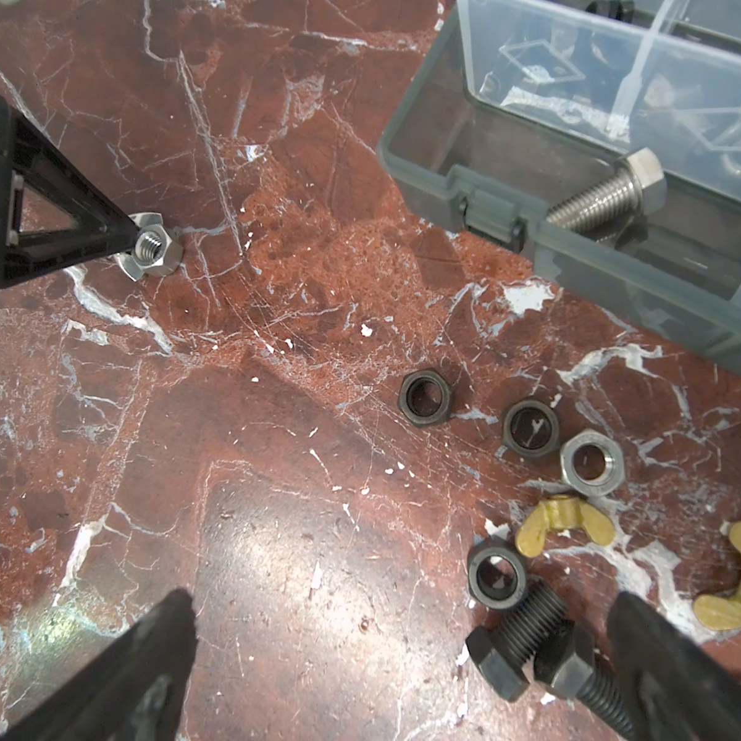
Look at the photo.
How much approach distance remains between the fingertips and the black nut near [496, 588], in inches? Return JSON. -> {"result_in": 2.4}
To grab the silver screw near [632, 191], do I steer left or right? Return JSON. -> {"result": "right"}
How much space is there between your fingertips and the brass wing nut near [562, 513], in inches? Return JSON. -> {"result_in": 3.9}
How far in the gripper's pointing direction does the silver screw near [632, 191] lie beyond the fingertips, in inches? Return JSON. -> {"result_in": 4.8}
